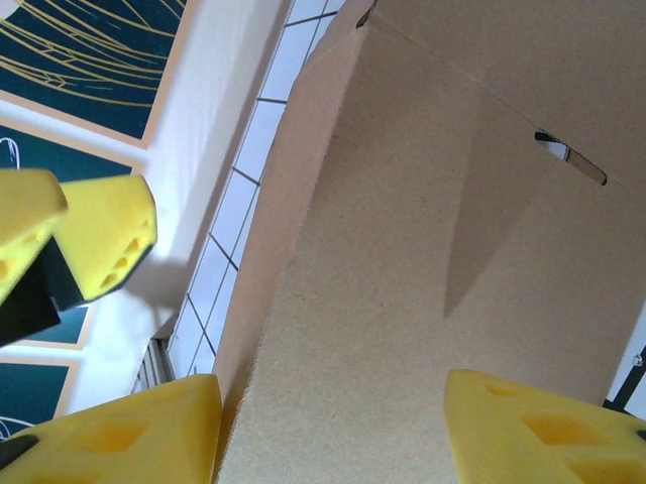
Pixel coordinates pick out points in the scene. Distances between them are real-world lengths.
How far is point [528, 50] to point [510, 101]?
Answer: 12 mm
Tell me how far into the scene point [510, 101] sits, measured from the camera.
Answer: 89 mm
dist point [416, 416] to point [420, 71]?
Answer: 79 mm
